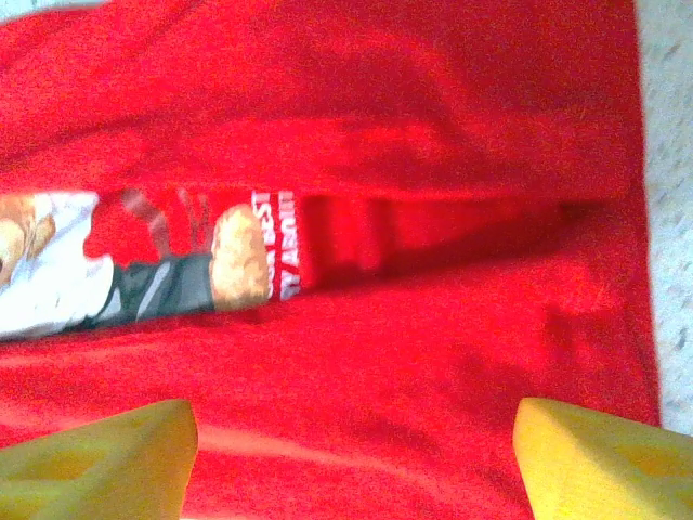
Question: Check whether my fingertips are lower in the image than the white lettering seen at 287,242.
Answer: yes

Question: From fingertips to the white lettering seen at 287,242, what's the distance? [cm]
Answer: 11.6 centimeters

